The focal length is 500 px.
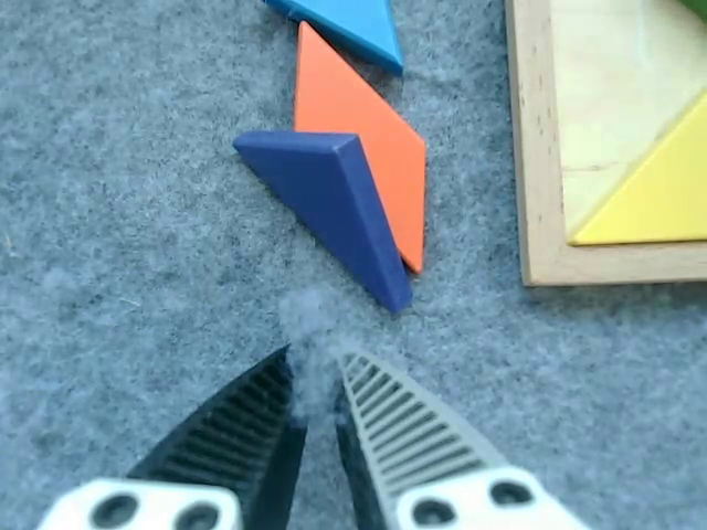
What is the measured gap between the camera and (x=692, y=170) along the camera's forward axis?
123 mm

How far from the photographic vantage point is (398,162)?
0.429 feet

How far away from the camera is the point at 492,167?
138mm

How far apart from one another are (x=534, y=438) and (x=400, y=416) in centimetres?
5.3

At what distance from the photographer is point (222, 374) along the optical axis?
0.458 feet

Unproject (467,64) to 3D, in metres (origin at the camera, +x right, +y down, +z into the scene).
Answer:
(0.033, -0.056, 0.141)

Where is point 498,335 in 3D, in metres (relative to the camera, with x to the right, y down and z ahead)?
(0.039, 0.019, 0.134)

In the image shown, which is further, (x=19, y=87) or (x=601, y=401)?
(x=19, y=87)

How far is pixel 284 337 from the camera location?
139 millimetres

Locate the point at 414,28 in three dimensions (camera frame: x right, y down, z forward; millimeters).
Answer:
(18, -68, 144)

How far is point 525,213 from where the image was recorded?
0.128 m

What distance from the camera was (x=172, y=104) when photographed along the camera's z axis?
0.487 ft

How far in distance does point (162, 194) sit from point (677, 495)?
0.525ft

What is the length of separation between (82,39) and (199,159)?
54 mm

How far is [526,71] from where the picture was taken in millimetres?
130

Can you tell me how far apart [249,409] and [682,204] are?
0.113 metres

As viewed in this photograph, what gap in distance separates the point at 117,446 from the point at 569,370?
0.125 metres

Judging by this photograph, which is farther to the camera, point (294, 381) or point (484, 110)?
point (484, 110)

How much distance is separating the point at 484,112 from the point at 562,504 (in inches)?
4.16

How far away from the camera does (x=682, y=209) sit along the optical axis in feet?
0.402
